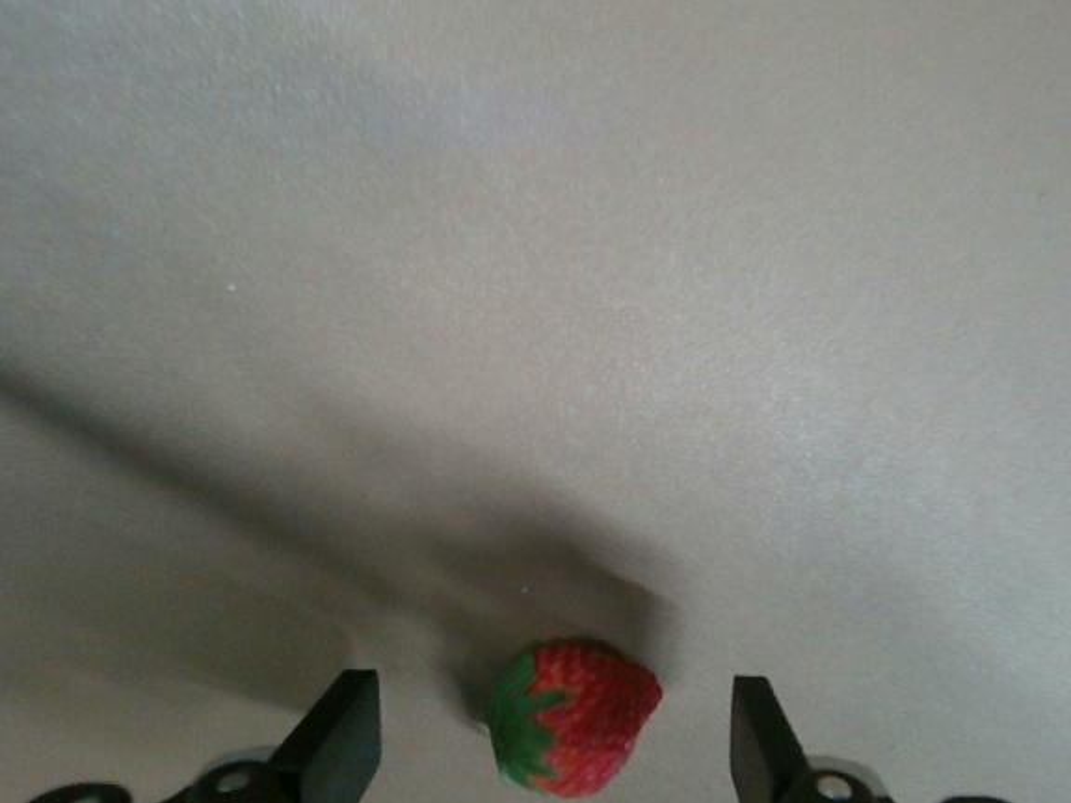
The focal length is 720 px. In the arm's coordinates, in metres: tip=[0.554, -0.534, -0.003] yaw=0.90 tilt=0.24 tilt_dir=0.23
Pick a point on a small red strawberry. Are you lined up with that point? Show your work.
Small red strawberry: pixel (571, 705)
Spot straight below the gripper: (555, 726)
Error right in the picture ≈ 0.003 m
Error up in the picture ≈ 0.009 m
Picture right, in the arm's axes = (cos(yaw), sin(yaw)) = (cos(0.90), sin(0.90)) = (0.622, 0.783)
Picture up, in the arm's axes = (-sin(yaw), cos(yaw)) = (-0.783, 0.622)
Move = error right × picture right + error up × picture up = 0.003 × (0.622, 0.783) + 0.009 × (-0.783, 0.622) = (-0.005, 0.008) m
New position = tip + move = (0.554, -0.534) + (-0.005, 0.008) = (0.549, -0.526) m
Length of the move = √((-0.005)² + 0.008²) = 0.009 m
Lined up (within 0.02 m)? 0.009 < 0.02, so yes
